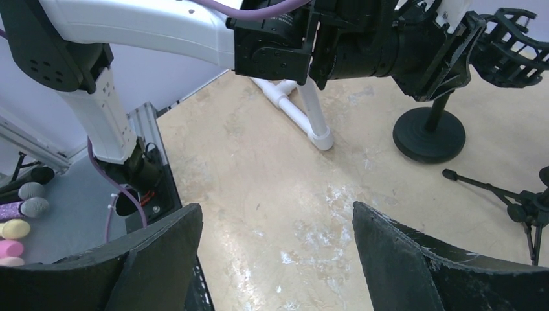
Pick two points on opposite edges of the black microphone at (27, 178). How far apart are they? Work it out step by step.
Physical size ≈ 13.3 cm
Opposite edges: (9, 182), (54, 173)
Apparent size = √((54 − 9)² + (182 − 173)²) = 46 px
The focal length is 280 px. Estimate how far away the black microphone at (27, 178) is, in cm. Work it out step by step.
Depth = focal length × physical size / apparent size = 280 × 13.3 / 46 = 81.0 cm
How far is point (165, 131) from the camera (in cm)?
74.8
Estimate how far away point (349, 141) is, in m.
0.53
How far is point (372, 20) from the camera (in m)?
0.23
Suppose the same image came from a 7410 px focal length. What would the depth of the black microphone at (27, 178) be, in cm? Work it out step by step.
Depth = focal length × physical size / apparent size = 7410 × 13.3 / 46 = 2142.5 cm
